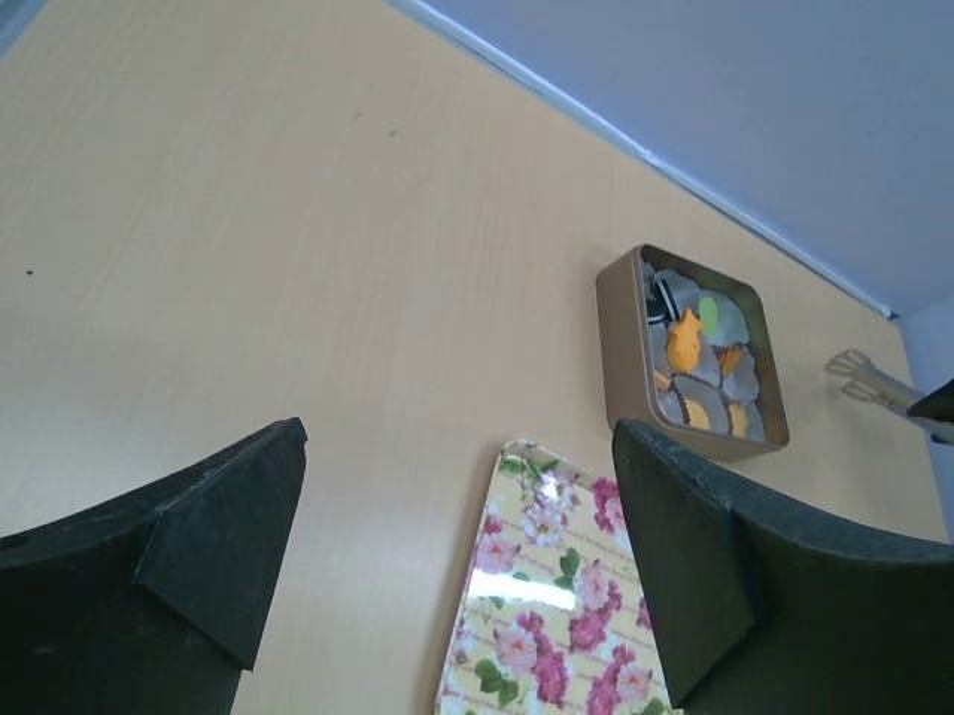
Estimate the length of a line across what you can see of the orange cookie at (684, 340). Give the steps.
True size ~ 6.6 cm
Endpoints: (681, 373), (688, 310)
Size in pixels = sqrt((688 - 681)**2 + (373 - 310)**2) = 63 px
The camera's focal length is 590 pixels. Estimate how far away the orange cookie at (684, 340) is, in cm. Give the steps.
Depth = focal length * true size / size in pixels = 590 * 6.6 / 63 = 61.8 cm
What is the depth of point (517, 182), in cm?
57.7
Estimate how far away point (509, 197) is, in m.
0.564
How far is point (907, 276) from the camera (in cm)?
86.8
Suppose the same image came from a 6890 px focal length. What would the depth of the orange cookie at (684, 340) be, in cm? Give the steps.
Depth = focal length * true size / size in pixels = 6890 * 6.6 / 63 = 721.8 cm
